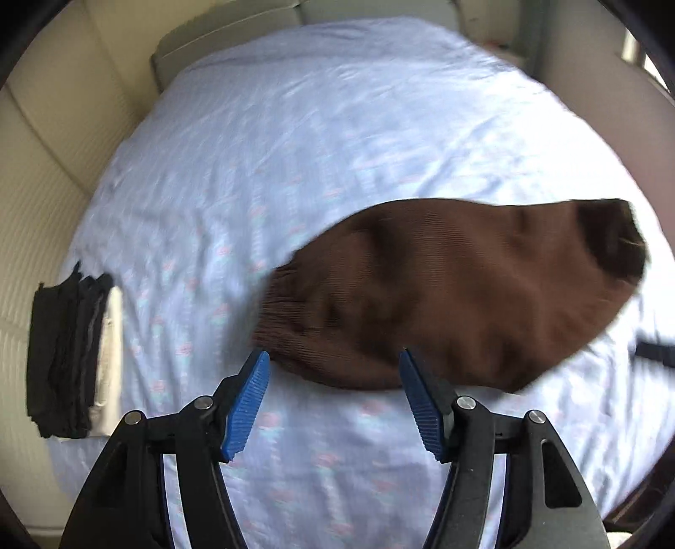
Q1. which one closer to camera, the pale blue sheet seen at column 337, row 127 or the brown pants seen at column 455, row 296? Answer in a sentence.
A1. The brown pants are the nearer one.

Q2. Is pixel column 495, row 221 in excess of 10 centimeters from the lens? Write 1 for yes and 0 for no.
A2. 1

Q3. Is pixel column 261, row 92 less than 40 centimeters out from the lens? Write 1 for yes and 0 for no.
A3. 0

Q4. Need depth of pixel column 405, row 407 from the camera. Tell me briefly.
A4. Roughly 22.0 centimeters.

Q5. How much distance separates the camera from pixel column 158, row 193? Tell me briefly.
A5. 41.9 centimeters from the camera.

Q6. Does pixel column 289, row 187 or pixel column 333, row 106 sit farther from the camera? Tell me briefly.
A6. pixel column 333, row 106

